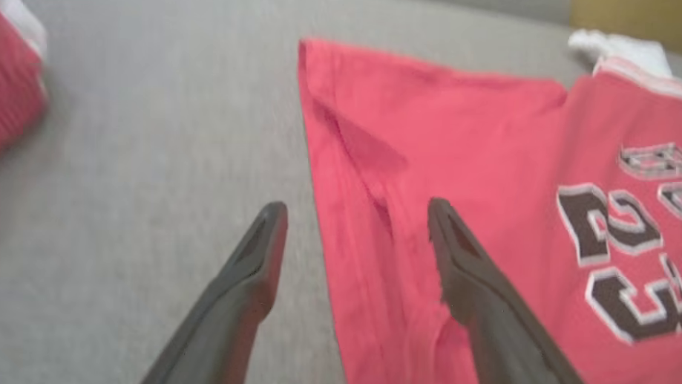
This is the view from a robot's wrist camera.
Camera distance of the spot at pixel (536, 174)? 7.4 inches.
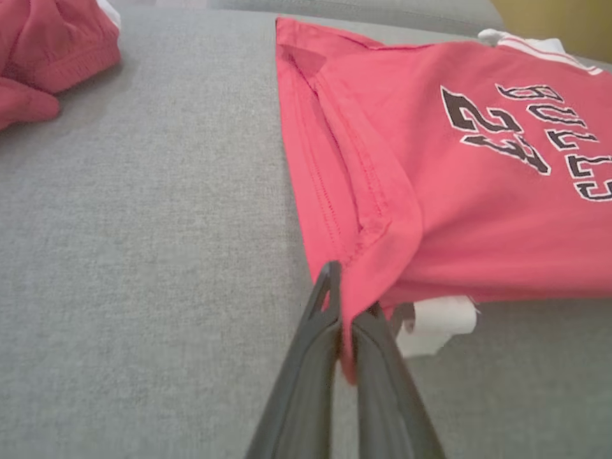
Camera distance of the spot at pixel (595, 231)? 6.9 inches.
